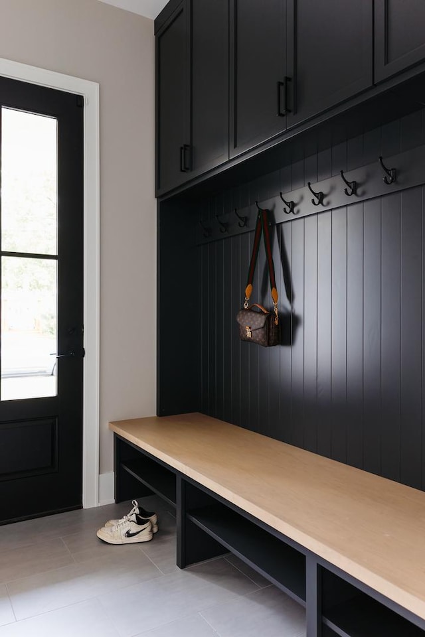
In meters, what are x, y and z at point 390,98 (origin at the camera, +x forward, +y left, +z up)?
(1.51, -0.55, 0.69)

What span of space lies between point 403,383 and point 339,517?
541 millimetres

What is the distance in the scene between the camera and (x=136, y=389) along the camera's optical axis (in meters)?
2.83

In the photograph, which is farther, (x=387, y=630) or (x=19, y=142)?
(x=19, y=142)

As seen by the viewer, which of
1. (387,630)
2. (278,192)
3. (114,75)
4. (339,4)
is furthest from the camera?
(114,75)

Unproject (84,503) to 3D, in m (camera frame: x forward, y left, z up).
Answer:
(2.65, 0.71, -1.02)

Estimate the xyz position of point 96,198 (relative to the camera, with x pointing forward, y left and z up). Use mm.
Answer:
(2666, 640, 662)

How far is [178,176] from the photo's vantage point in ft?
8.50

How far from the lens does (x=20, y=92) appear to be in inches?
97.3

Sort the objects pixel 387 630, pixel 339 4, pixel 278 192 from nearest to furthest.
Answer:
pixel 387 630
pixel 339 4
pixel 278 192

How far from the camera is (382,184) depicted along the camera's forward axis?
1.75 m

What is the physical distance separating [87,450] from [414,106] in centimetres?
224

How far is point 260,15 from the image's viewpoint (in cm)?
193

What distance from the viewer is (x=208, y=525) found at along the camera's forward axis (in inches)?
75.8

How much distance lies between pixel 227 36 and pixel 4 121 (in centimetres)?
118

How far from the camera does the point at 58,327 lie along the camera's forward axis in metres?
2.57

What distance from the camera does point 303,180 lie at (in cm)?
213

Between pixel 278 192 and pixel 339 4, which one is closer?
pixel 339 4

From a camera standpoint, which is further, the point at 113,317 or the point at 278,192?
the point at 113,317

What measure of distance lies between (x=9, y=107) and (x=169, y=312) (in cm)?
137

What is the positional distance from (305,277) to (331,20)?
3.16ft

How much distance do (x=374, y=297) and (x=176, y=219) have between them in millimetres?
1494

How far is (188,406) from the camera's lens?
2977mm
